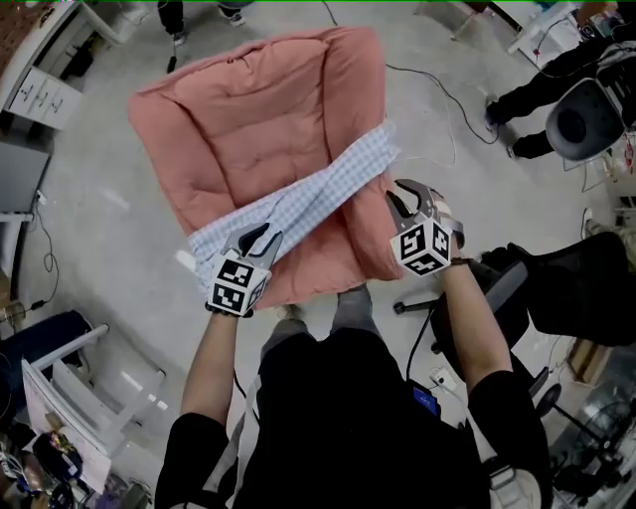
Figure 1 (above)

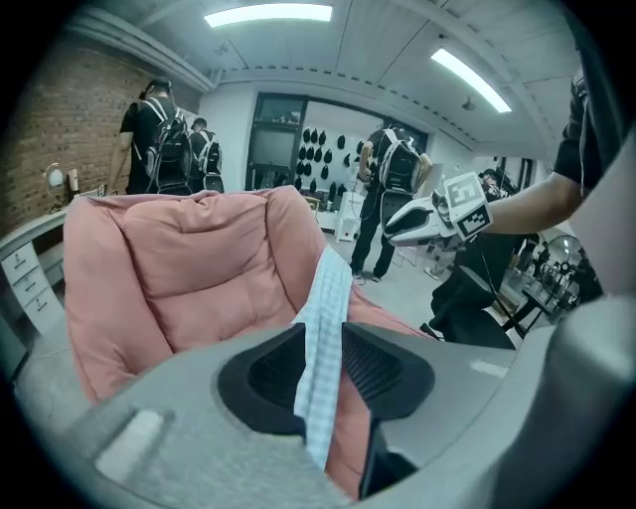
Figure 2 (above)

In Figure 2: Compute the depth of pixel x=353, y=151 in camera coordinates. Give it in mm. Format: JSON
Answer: {"value_mm": 2670}
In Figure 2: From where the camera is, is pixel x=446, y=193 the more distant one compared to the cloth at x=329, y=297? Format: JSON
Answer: {"value": false}
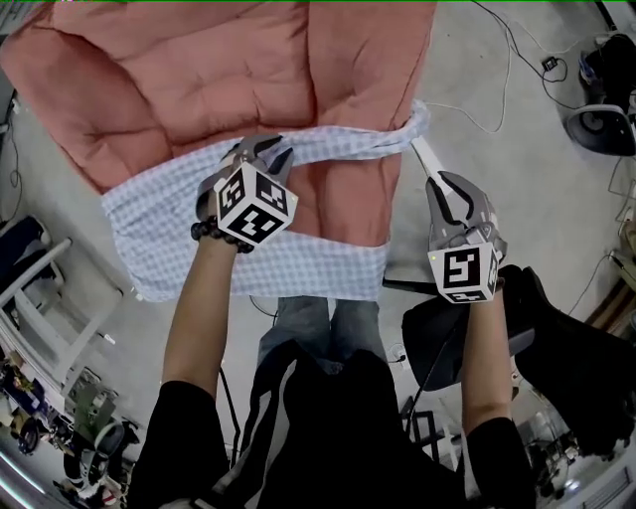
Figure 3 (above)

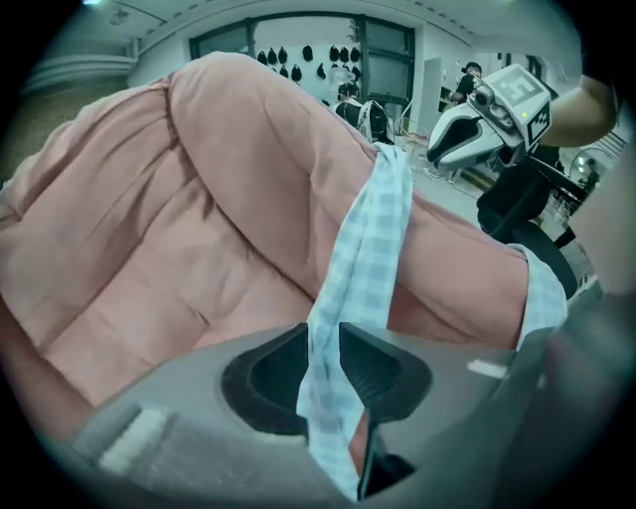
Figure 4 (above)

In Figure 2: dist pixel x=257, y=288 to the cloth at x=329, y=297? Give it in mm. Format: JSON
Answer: {"value_mm": 208}
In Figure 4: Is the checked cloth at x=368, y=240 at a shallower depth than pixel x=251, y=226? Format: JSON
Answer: {"value": true}
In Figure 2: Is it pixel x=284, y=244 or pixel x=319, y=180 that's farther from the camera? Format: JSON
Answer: {"value": "pixel x=319, y=180"}
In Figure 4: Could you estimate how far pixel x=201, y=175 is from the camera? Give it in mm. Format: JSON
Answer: {"value_mm": 155}
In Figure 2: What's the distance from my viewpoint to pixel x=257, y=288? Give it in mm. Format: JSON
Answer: {"value_mm": 411}
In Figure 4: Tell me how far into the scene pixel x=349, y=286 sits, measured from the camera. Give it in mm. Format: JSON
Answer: {"value_mm": 113}
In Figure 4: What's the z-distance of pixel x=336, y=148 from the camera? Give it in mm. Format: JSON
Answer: {"value_mm": 138}
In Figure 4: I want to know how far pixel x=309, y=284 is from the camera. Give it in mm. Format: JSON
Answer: {"value_mm": 216}
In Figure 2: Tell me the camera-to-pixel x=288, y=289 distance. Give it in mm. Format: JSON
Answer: {"value_mm": 464}
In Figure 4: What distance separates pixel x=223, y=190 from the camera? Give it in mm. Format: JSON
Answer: {"value_mm": 159}
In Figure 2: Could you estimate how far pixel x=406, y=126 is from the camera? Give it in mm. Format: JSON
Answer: {"value_mm": 2385}
